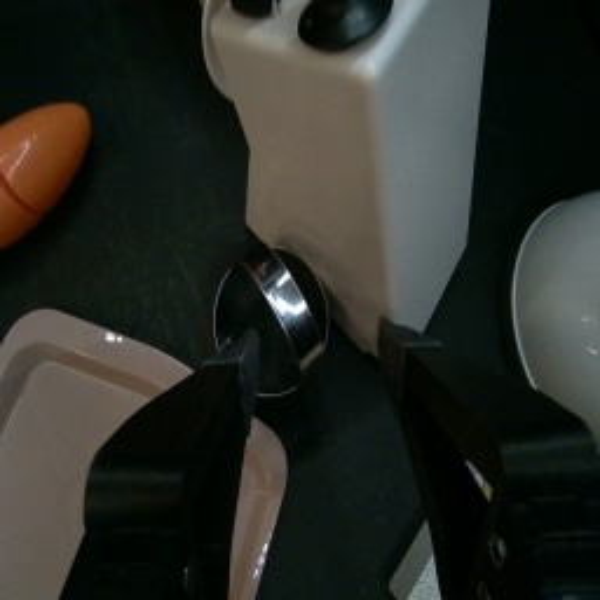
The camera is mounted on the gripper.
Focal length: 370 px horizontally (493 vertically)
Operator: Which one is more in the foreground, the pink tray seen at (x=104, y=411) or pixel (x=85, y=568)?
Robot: pixel (x=85, y=568)
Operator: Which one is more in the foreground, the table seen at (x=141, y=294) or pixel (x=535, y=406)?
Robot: pixel (x=535, y=406)
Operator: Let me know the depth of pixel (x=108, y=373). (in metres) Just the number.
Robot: 0.201
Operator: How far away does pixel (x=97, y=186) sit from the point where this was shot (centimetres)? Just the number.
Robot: 22.6
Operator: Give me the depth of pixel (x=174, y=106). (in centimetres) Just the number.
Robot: 24.5
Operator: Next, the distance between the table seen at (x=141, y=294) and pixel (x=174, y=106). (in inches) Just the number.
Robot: 3.9
